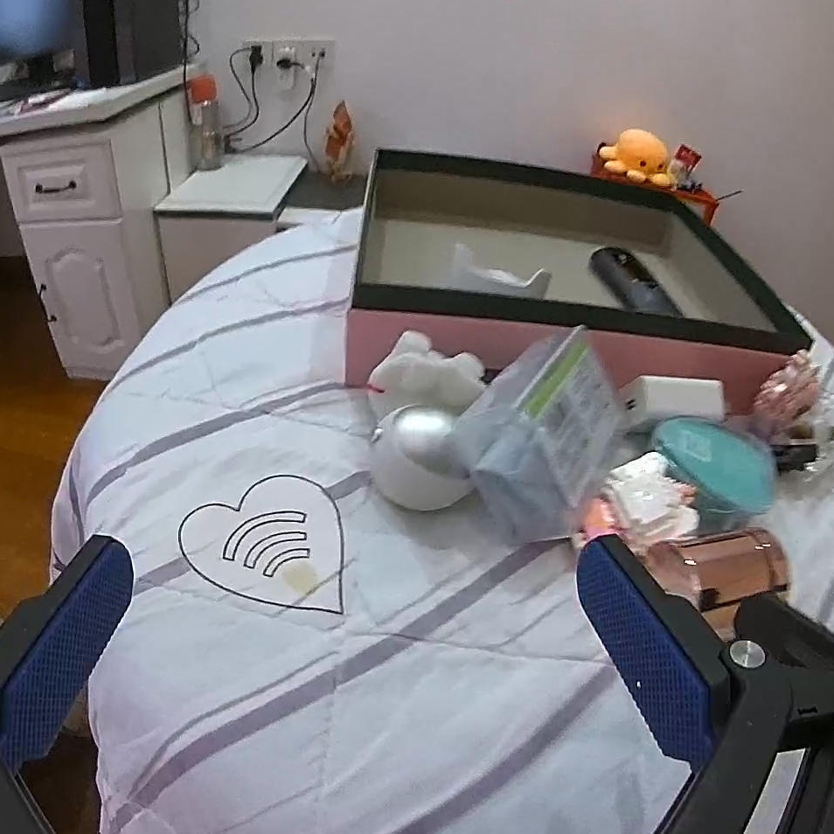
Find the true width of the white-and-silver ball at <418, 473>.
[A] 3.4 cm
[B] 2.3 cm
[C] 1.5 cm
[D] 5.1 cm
A

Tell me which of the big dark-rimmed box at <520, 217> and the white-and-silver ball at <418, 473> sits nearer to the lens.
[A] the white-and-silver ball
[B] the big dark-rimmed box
A

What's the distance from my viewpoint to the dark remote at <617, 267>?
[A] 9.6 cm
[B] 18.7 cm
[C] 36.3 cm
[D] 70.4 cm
C

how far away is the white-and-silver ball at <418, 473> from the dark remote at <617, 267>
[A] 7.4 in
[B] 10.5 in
B

